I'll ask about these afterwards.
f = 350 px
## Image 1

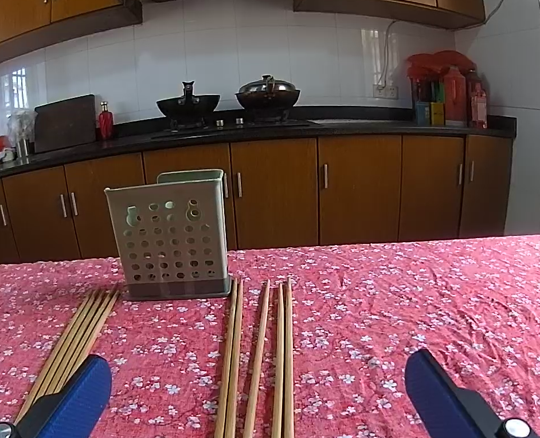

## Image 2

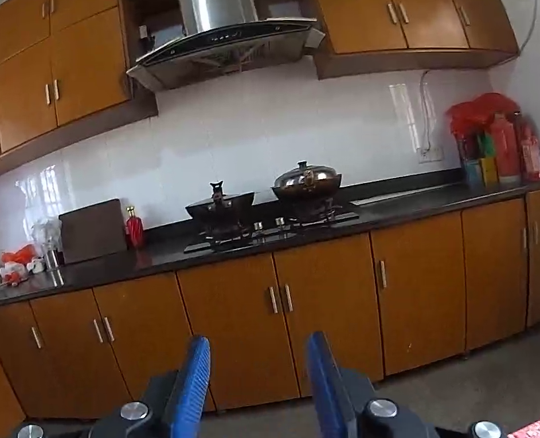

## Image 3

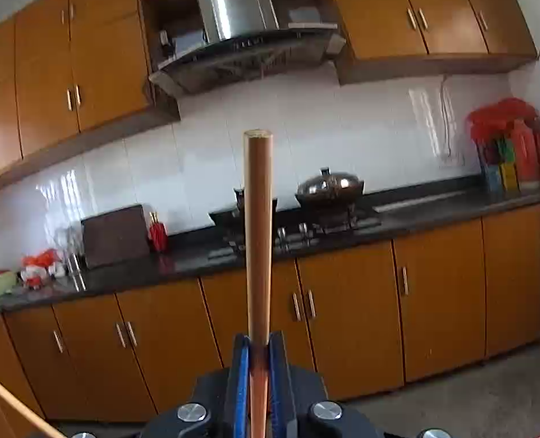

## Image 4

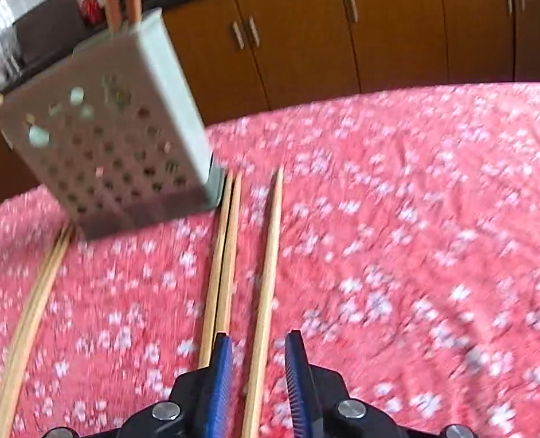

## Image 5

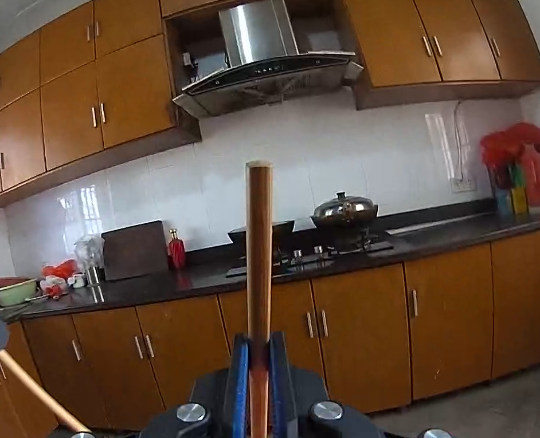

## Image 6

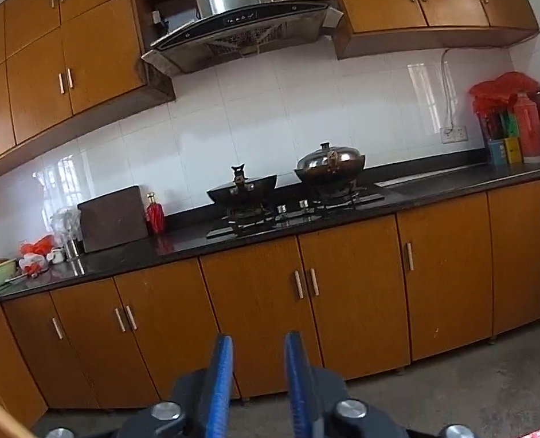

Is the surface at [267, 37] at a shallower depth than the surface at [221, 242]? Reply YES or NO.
NO
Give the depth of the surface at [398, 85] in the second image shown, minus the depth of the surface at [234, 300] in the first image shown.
145.9 cm
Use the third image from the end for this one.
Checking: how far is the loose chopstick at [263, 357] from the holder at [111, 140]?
17.1 cm
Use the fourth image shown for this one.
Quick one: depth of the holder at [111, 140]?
22.0 cm
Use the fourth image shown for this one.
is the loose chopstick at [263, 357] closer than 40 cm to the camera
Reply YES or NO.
YES
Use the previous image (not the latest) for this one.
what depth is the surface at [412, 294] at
135.8 cm
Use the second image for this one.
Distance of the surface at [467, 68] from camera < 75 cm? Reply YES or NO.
NO
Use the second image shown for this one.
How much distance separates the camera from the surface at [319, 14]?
149.5 cm
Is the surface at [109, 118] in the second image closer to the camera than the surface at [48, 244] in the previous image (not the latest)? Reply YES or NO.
YES
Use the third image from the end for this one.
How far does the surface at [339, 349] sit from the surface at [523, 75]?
184.5 cm
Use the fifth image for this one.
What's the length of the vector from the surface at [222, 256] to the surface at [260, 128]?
75.7 cm
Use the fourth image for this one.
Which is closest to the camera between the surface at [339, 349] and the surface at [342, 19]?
the surface at [339, 349]
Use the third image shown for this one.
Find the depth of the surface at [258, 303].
9.9 cm
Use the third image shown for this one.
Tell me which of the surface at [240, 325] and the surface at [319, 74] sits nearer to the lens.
the surface at [240, 325]
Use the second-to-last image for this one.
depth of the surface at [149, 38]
161.8 cm
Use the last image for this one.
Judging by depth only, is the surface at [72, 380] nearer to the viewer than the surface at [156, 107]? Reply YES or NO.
YES
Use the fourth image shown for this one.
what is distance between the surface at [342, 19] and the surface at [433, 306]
132.2 cm
